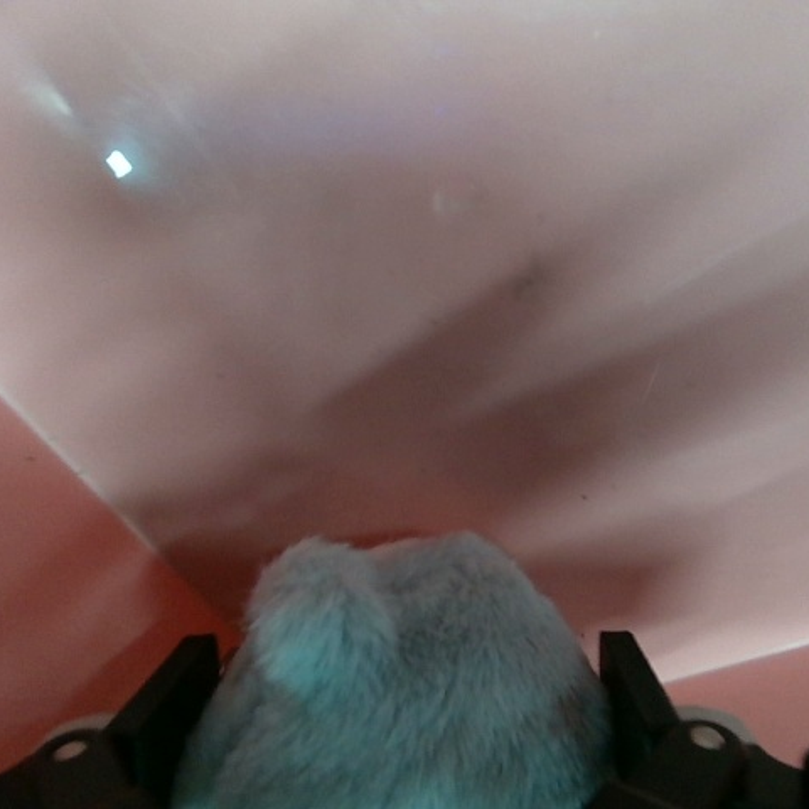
**Current distance from fingertips to the grey-blue furry toy at x=396, y=675? A rough figure will do.**
Roughly 0.04 m

